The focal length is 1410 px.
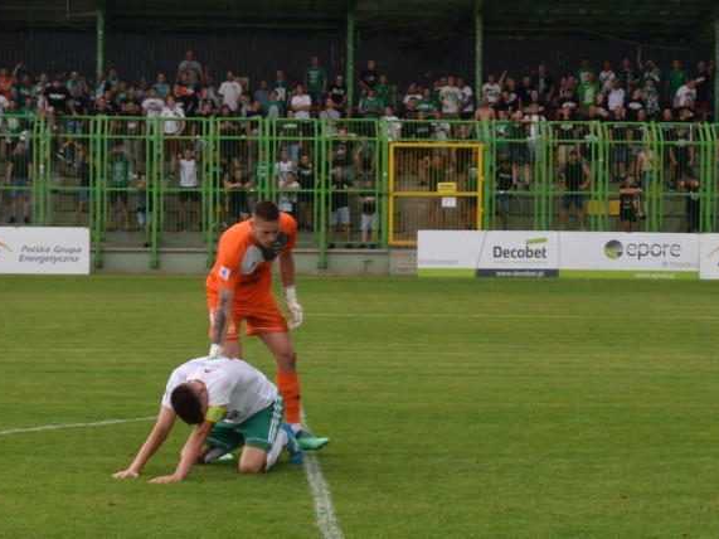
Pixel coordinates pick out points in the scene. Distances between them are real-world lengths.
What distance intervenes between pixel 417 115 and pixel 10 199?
10.4 meters

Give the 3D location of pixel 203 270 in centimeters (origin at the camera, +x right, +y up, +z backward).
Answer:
(-369, -1, -3338)

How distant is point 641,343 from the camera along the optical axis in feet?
63.5

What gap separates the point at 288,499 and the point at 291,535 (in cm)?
106

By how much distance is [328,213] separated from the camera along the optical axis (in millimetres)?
34120

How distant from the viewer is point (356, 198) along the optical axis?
112ft

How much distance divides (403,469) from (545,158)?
2501cm

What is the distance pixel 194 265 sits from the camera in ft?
110

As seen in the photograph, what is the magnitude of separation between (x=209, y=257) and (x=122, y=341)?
1448 cm

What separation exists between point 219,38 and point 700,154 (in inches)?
618

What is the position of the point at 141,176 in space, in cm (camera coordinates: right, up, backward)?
(-517, 220, -3352)

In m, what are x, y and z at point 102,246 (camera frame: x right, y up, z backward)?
(-6.06, 0.55, -33.29)

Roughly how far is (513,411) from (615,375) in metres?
3.16

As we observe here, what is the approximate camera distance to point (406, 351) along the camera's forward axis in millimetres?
18006

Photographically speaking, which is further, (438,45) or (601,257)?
(438,45)

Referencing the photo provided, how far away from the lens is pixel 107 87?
118 ft

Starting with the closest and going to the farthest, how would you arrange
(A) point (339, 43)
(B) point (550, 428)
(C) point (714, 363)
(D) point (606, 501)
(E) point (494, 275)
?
(D) point (606, 501) < (B) point (550, 428) < (C) point (714, 363) < (E) point (494, 275) < (A) point (339, 43)

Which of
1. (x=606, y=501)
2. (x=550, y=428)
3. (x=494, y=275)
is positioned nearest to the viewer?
(x=606, y=501)

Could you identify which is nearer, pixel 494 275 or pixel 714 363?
pixel 714 363

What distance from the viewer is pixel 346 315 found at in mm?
23218

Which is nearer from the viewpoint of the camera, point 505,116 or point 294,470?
point 294,470

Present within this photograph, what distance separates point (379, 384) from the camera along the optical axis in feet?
48.5

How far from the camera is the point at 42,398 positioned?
1333 cm
